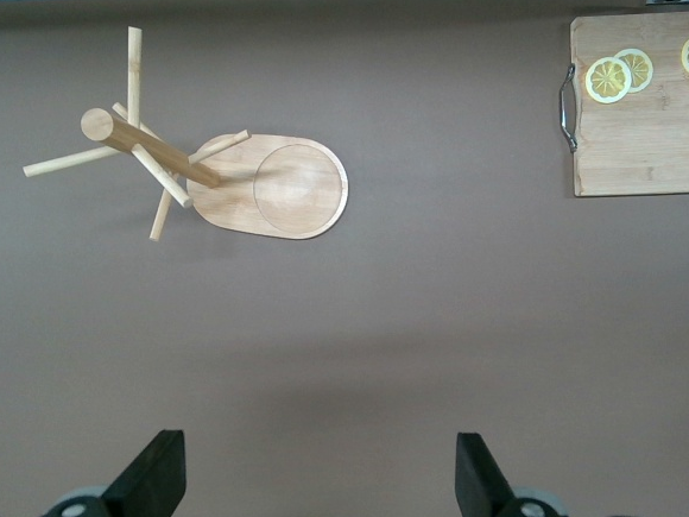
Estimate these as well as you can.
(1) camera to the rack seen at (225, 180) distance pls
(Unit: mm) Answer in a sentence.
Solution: Along the camera's viewing axis, the rack seen at (225, 180) is 627 mm out.
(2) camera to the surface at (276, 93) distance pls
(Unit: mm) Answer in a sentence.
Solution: Along the camera's viewing axis, the surface at (276, 93) is 630 mm out.
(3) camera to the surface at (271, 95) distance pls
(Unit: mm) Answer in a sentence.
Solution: Along the camera's viewing axis, the surface at (271, 95) is 630 mm out.
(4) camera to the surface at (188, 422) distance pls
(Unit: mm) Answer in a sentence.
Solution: Along the camera's viewing axis, the surface at (188, 422) is 647 mm out.
